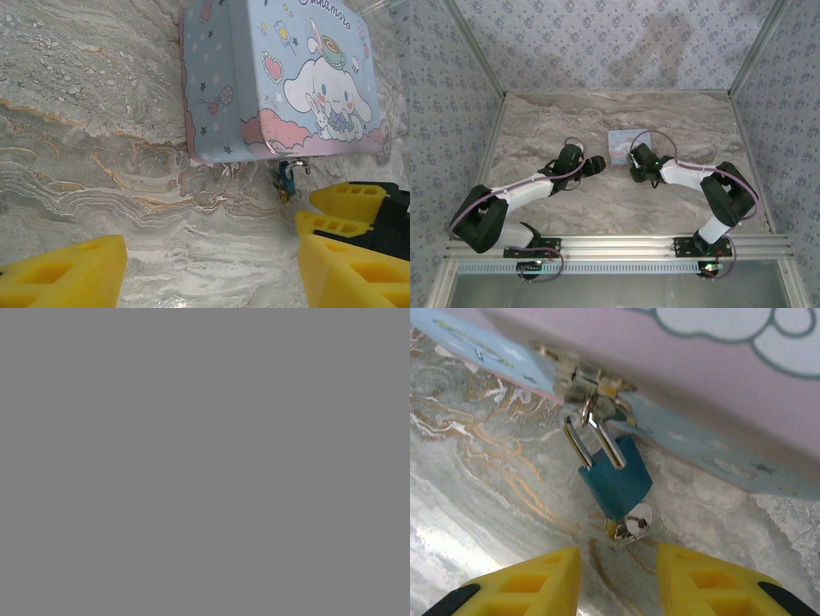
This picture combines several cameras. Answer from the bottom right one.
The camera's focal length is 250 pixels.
> The silver key located at (635, 522): lateral and vertical shift needed to align the TCP, in millimetres? Positive means right and down.
(8, 0)
> Distance the end effector must still advance to draw even with the silver key located at (635, 522), in millimetres?
19
> What does the arm have to do, in the gripper's frame, to bring its fingertips to the small teal padlock located at (615, 476), in millimetres? Use signs: + is right and down and forward.
(-1, -29, 9)
